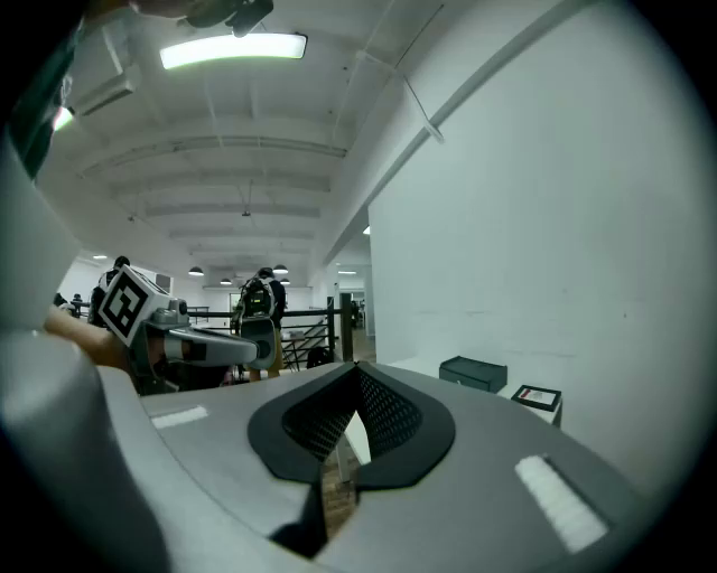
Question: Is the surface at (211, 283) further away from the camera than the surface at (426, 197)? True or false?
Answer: True.

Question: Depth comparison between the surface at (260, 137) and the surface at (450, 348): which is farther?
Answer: The surface at (260, 137).

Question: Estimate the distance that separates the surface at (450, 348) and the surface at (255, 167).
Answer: 3793 mm.

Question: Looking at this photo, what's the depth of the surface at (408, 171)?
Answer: 1052 mm.

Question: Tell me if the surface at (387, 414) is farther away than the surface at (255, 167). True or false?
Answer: False.

